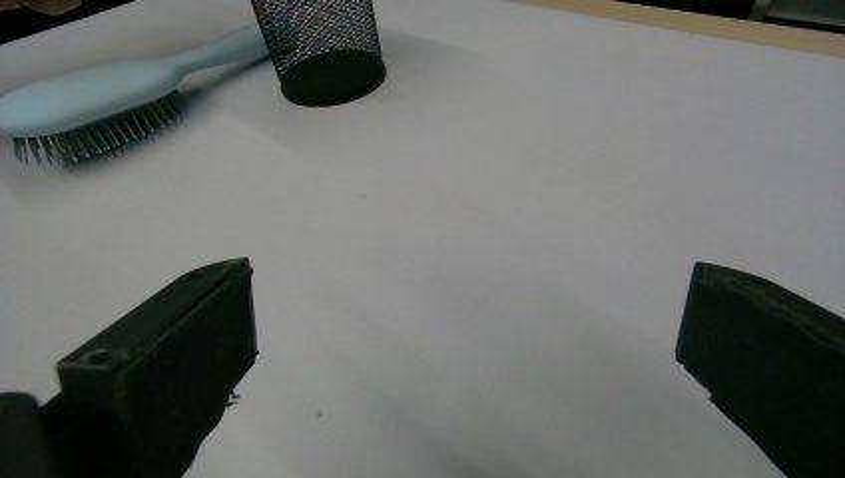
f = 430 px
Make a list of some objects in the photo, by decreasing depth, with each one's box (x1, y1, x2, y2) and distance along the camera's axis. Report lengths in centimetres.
- black mesh pen holder: [251, 0, 387, 106], 29.8 cm
- light blue hairbrush: [0, 24, 267, 163], 27.6 cm

